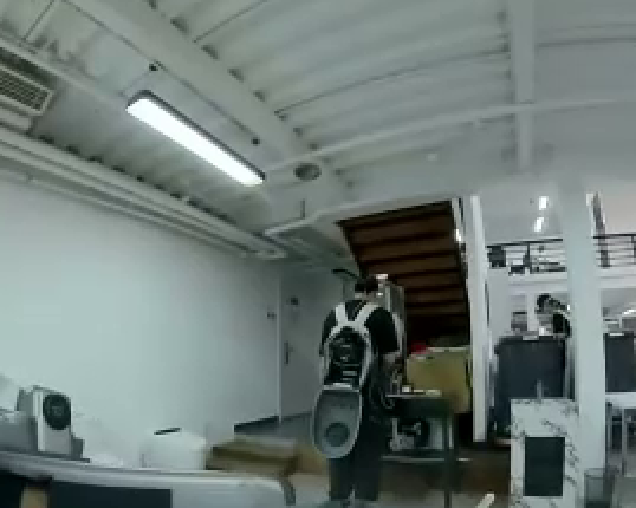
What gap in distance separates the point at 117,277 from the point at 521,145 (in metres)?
3.379

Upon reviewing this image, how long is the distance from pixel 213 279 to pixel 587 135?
3.793m

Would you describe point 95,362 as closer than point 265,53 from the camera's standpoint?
No

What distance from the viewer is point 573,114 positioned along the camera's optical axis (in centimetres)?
219.7

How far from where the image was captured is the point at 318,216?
142.58 inches

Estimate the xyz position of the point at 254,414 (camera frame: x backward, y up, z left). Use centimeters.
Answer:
(-402.6, -192.4, 81.0)

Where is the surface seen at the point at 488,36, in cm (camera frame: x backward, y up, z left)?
(-174.9, 122.7, -88.5)

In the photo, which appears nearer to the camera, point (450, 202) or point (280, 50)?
point (280, 50)

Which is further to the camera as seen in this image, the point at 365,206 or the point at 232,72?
the point at 365,206

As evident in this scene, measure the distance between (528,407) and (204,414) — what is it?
303.4cm

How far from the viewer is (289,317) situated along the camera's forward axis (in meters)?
5.014

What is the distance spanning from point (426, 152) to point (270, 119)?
50.86 inches

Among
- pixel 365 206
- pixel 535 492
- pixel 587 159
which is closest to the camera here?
pixel 535 492

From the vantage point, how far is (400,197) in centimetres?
321.7

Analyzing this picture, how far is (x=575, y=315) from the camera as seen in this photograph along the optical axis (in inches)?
88.27

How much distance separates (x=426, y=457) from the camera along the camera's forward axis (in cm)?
230.7

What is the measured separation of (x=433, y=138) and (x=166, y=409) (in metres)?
3.311

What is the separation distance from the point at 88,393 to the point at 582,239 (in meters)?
4.055

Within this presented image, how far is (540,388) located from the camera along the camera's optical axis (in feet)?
7.087

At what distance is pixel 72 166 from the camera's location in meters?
2.279

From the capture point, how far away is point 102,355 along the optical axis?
8.622ft

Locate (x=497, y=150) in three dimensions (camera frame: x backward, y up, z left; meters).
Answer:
(-2.774, 0.911, -1.460)

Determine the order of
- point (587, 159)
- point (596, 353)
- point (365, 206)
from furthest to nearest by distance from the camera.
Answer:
1. point (365, 206)
2. point (587, 159)
3. point (596, 353)
